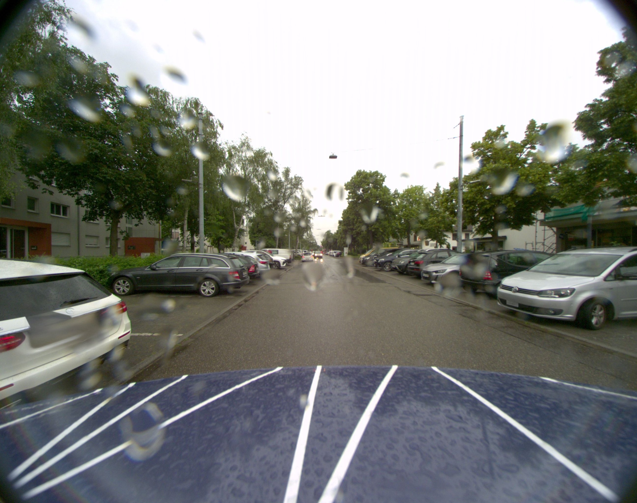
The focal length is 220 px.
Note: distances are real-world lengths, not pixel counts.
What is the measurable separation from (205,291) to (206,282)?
302 mm

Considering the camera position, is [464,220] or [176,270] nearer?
[176,270]

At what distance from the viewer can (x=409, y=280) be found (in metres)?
12.8

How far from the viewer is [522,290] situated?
5.21 metres

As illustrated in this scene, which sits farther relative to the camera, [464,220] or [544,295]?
[464,220]

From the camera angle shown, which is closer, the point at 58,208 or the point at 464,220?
the point at 464,220

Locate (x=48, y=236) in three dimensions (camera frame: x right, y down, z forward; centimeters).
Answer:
(-1893, -120, 1560)

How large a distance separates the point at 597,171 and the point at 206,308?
16476 millimetres

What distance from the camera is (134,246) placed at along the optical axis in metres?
30.4

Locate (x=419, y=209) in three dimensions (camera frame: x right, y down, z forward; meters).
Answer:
(14.94, -6.69, 33.58)

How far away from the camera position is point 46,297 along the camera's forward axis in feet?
7.74

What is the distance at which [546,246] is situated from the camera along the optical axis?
23427mm

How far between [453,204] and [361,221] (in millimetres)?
13499

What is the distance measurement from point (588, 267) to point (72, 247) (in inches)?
1360

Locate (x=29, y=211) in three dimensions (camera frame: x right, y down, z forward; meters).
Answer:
(-23.10, -3.37, 17.78)

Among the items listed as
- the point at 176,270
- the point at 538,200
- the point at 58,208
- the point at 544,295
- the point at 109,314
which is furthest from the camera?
the point at 58,208

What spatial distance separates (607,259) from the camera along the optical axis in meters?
4.92

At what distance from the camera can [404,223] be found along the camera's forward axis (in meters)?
37.3

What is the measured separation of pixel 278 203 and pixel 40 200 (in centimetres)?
2424

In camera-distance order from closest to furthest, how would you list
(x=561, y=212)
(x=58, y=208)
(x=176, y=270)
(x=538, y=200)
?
(x=176, y=270)
(x=538, y=200)
(x=561, y=212)
(x=58, y=208)

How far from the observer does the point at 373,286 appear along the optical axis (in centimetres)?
1051

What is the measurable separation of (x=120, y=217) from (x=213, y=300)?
56.1 feet

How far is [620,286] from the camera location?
443 cm
